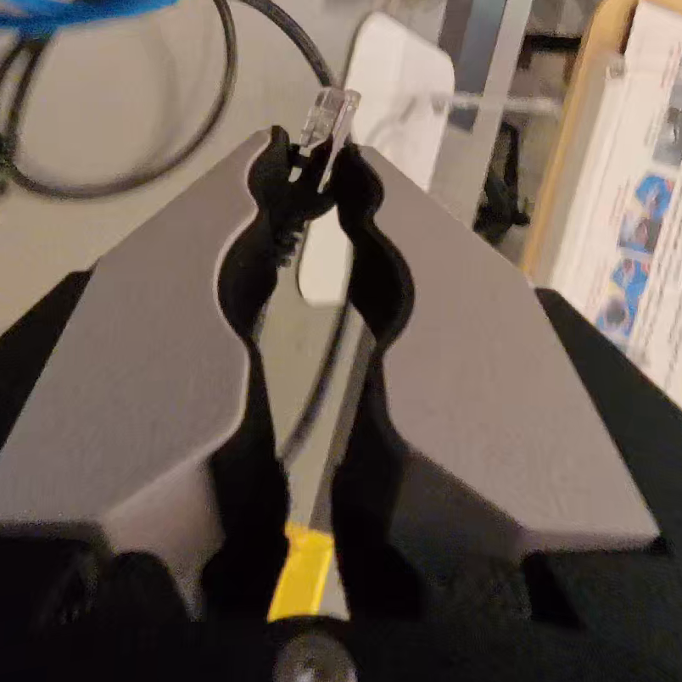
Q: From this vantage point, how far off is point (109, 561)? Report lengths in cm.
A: I'd estimate 6.6 cm.
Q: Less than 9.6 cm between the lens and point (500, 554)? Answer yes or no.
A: yes
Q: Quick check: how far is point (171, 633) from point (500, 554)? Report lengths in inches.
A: Around 1.2 in.
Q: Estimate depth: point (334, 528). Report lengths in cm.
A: Somewhere near 64.4 cm.
